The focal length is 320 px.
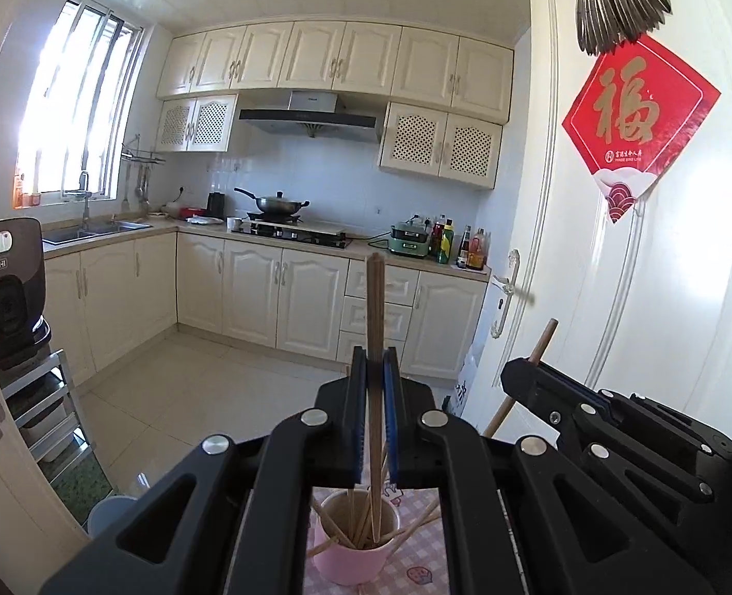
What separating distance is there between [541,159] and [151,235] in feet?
6.466

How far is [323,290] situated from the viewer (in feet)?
6.113

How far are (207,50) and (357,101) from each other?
126.1cm

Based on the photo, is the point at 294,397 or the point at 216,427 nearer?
the point at 216,427

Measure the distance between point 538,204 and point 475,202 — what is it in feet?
5.085

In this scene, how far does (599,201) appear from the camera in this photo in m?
0.463

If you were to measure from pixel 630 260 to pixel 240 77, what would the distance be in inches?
90.85

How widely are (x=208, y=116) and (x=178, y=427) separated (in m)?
2.034

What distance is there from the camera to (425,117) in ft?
5.762

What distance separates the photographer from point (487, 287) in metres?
1.745

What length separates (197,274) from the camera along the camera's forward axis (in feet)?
6.285

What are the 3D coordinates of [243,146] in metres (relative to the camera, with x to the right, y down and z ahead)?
(-0.945, -1.132, 2.103)

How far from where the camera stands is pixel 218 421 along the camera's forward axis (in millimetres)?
1343

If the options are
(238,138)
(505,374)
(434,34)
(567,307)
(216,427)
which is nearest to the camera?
(505,374)

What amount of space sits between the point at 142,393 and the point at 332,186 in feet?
6.046

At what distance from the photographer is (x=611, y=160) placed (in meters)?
0.415

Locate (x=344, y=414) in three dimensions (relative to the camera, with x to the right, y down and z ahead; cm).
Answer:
(-0.6, 3.4, 8.7)

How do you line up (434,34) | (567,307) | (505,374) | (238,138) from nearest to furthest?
(505,374), (567,307), (434,34), (238,138)

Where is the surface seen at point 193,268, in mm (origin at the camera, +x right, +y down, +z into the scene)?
(-1150, -180, 1902)

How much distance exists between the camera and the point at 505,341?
78.6cm

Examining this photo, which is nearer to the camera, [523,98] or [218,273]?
[523,98]

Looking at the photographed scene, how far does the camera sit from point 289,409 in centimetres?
155.3
